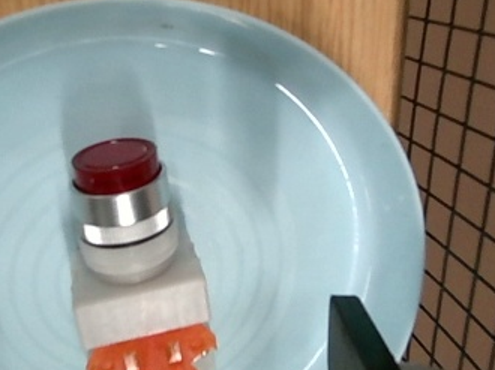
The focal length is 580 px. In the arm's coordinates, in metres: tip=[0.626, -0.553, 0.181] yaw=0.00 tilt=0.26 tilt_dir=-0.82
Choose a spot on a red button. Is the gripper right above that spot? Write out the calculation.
Red button: at (120, 167)
Going straight down, the gripper lands at: (156, 316)
Error right in the picture ~ -0.007 m
Error up in the picture ~ 0.045 m
Picture right, in the arm's axes = (cos(yaw), sin(yaw)) = (cos(0.00), sin(0.00)) = (1.000, 0.000)
Picture up, in the arm's axes = (-sin(yaw), cos(yaw)) = (0.000, 1.000)
Move = error right * picture right + error up * picture up = -0.007 * (1.000, 0.000) + 0.045 * (0.000, 1.000) = (-0.007, 0.045) m
New position = tip + move = (0.626, -0.553) + (-0.007, 0.045) = (0.619, -0.508) m
Length of the move = sqrt((-0.007)**2 + 0.045**2) = 0.046 m
Lined up (within 0.02 m)? 0.046 >= 0.02, so no
